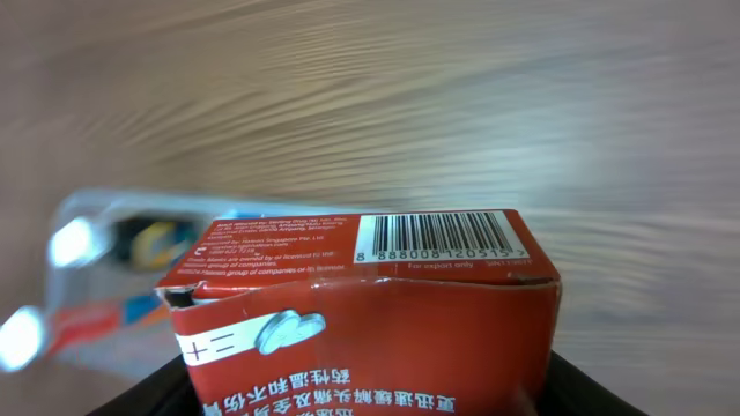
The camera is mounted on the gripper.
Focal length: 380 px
**Question:** What's the range from the camera to the spot at (663,69) in centimeters? Leave out the unit.
**Answer:** 26.2

**Question:** What's the z-distance of the spot at (326,335) from the camera in centimeters? Leave out the unit.
**Answer:** 6.6

**Question:** Depth estimate for the spot at (222,155), please. In centimeters, please. Leave out the unit.
**Answer:** 38.6

**Question:** Please verify whether the lens is less than 10 cm from the spot at (276,303).
**Answer:** Yes.

**Question:** Please tell me the depth of the spot at (593,124) as seen from the camera. In centimeters, please. Leave out the unit.
**Answer:** 27.4

**Question:** So how far away from us is the spot at (530,21) in this picture in centimeters? Leave out the unit.
**Answer:** 29.3

**Question:** At what distance from the camera does the spot at (119,357) appear in centimeters? Leave out the unit.
**Answer:** 41.7

